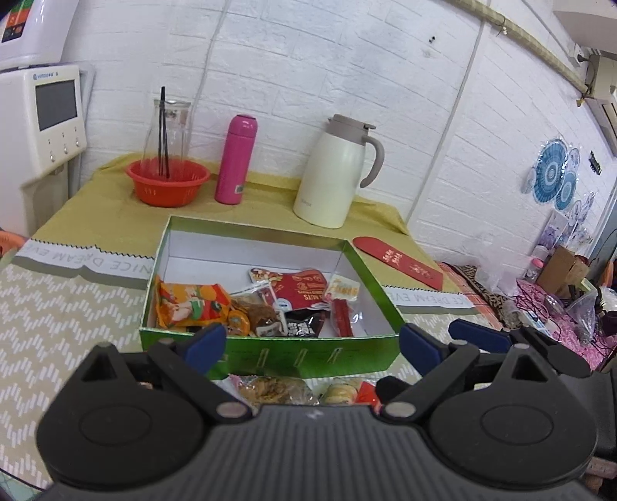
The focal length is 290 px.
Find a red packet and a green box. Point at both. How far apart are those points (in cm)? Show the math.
Red packet: at (376, 247), depth ≈ 65.7 cm
Green box: at (198, 251), depth ≈ 39.8 cm
Difference across the image ≈ 31.1 cm
Depth difference = 65.7 - 39.8 = 25.9 cm
Distance = √(difference across the image² + depth difference²) = √(31.1² + 25.9²) = 40.5 cm
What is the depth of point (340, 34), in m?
0.54
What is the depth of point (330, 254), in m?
0.47
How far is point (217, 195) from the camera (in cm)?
61.3
